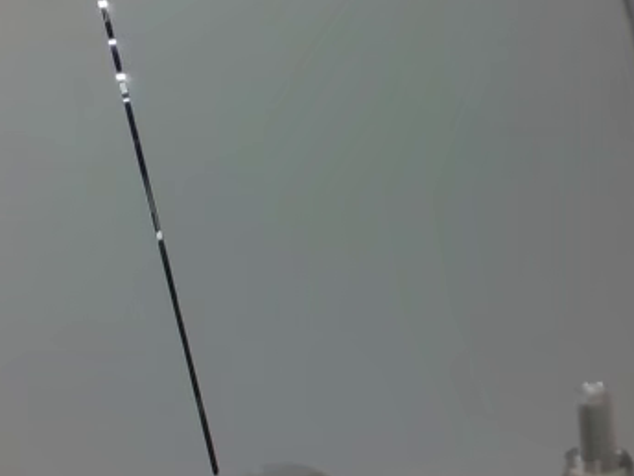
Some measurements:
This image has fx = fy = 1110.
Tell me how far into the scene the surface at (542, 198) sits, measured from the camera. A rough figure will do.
88 cm

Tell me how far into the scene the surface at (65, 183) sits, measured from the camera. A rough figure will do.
81 cm

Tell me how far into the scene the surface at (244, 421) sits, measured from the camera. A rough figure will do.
83 cm

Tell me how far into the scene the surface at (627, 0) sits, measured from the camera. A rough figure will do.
90 cm

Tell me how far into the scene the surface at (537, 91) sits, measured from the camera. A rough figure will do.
88 cm

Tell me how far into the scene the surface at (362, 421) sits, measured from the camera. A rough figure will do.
85 cm

